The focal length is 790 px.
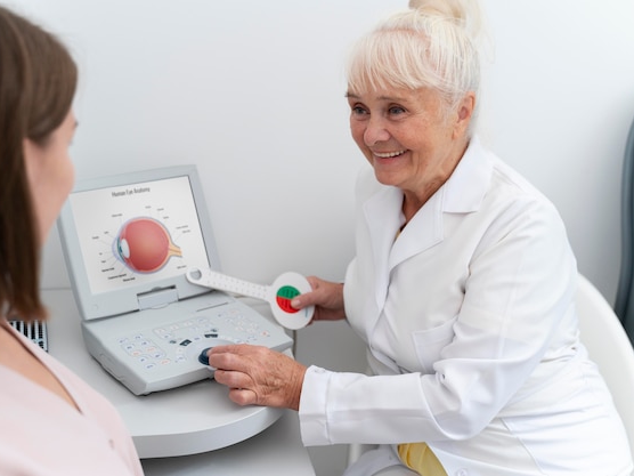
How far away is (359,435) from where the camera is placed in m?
1.27

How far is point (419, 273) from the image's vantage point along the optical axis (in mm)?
1319

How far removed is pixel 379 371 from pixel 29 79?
93cm

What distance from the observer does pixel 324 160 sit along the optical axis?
5.45ft

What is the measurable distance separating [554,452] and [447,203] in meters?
0.44

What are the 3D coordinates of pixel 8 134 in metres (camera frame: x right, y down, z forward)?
(-0.26, -0.09, 0.65)

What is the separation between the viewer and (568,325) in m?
1.36

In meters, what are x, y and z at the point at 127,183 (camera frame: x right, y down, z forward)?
(-0.35, -0.10, 1.45)

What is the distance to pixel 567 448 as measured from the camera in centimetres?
128

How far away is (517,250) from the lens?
1.22m

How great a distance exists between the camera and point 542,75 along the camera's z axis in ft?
5.47

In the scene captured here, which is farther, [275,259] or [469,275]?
[275,259]

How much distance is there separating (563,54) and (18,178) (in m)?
1.30

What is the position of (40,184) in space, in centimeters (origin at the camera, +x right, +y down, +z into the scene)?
(-26, -5, 72)

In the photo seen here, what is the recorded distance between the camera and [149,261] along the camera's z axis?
144 centimetres

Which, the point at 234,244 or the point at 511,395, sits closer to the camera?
the point at 511,395

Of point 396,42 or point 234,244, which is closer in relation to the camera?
point 396,42

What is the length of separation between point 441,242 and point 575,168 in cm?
59

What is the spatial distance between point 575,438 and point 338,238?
2.17 ft

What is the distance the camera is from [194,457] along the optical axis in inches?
48.5

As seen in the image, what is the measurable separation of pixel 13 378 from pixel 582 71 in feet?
4.41
